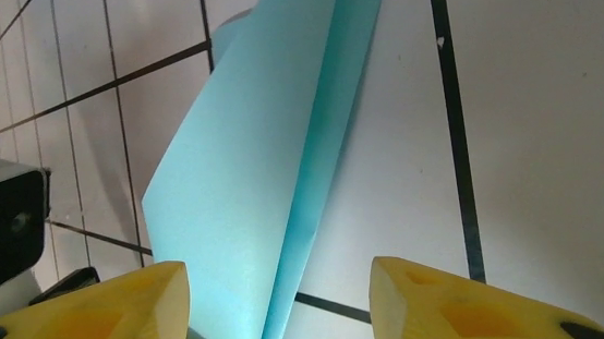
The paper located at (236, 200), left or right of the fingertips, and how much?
1.2 centimeters left.
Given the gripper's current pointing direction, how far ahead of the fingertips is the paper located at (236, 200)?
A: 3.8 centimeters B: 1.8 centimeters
A
